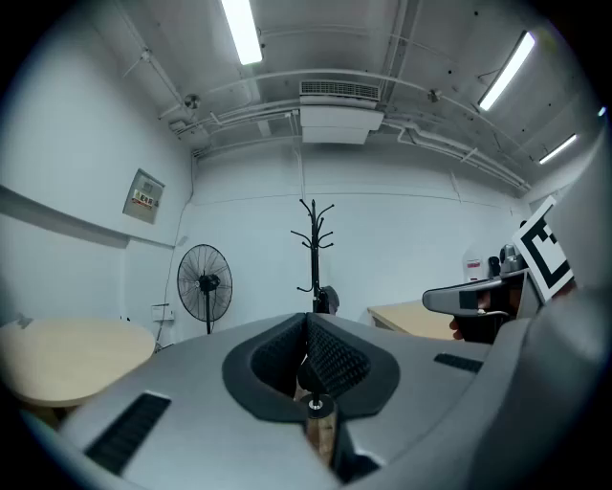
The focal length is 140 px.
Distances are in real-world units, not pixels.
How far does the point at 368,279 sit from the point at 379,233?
63.0 cm

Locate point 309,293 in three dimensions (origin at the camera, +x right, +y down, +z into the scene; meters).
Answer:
(0.038, 0.606, 1.652)

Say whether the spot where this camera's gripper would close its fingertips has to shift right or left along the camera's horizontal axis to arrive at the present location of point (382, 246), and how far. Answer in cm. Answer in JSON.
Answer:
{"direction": "right", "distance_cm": 97.5}

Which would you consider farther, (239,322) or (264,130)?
(264,130)

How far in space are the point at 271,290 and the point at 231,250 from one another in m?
0.734

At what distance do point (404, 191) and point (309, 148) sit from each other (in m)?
1.645

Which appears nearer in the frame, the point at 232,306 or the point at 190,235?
the point at 232,306

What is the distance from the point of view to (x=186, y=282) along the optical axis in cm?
125.2

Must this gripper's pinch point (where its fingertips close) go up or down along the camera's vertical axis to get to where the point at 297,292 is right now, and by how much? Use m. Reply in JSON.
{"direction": "down", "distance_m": 0.543}

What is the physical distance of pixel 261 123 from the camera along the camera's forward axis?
1894 millimetres

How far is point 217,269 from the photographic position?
143.2cm

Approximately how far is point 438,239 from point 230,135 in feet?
12.437

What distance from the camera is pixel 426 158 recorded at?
210.7cm

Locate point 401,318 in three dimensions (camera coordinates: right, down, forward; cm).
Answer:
(82.1, 66.1, 104.2)

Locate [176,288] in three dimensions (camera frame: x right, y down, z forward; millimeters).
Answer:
(-1846, 666, 1612)

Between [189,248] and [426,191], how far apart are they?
379.5 centimetres

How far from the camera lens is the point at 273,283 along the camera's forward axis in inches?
66.22

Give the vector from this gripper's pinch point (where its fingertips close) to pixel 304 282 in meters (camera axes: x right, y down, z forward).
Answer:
(-0.027, 0.432, 1.572)

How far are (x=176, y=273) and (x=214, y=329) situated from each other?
972 millimetres

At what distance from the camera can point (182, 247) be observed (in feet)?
5.776

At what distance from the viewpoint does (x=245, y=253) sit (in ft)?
5.796

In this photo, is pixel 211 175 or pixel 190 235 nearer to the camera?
pixel 190 235

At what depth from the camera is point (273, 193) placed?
1.945 meters

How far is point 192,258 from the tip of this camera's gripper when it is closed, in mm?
1706

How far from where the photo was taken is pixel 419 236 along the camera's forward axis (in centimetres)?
177.8
